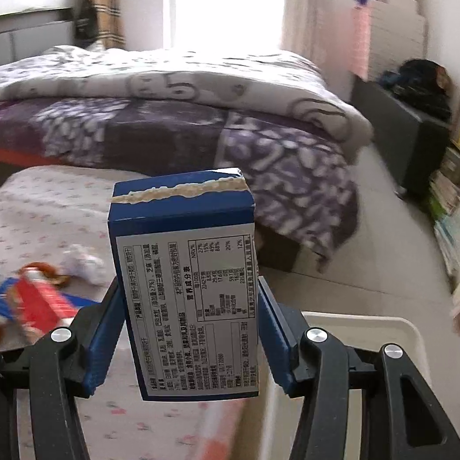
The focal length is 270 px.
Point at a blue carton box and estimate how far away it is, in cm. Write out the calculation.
Location: (182, 233)
Opposite edges: (123, 289), (256, 282)
Size in the image = √((256 - 123)² + (289 - 282)²) = 133 px
Actual size ≈ 5.2 cm
Distance from the camera = focal length · actual size / size in the image = 270 · 5.2 / 133 = 10.6 cm
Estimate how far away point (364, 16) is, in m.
1.247
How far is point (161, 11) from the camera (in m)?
2.103
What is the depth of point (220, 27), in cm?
211.6
